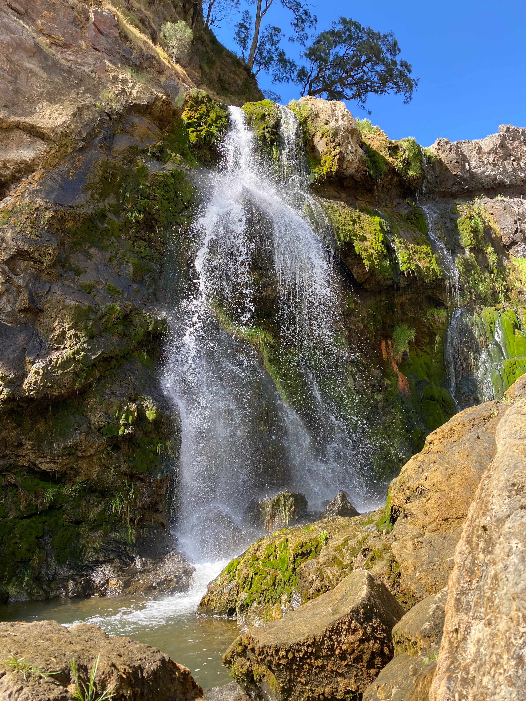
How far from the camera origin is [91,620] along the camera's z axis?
21.1 feet

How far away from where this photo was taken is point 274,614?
5758mm

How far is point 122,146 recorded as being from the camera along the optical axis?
42.0 feet

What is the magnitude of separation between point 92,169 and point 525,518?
11.9m

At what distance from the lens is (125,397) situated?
32.1ft

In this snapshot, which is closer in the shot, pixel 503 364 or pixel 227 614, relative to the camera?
pixel 227 614

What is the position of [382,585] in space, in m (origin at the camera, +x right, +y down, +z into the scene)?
(0.85, 1.67, 3.82)

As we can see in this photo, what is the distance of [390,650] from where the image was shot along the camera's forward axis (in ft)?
11.0

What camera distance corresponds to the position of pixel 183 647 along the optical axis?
5371mm

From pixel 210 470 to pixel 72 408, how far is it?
9.08 feet

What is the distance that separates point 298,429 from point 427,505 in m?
6.96

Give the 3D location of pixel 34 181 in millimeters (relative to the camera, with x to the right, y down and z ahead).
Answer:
(-4676, -3461, 10961)

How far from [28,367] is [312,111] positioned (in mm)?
11780

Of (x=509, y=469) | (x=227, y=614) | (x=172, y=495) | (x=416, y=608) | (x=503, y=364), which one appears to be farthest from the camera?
(x=503, y=364)

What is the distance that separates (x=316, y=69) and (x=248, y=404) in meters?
22.9

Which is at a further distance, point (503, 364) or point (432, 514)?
point (503, 364)

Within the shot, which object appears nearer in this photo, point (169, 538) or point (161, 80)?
point (169, 538)

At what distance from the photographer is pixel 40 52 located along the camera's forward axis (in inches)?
493

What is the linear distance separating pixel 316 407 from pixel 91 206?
6.67m

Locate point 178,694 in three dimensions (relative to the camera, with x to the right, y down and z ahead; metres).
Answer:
(-0.51, 2.08, 3.23)

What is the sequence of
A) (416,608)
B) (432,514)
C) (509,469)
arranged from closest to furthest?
(509,469) < (416,608) < (432,514)

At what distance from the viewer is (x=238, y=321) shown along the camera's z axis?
1259cm

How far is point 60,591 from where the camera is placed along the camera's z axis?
7.97 meters
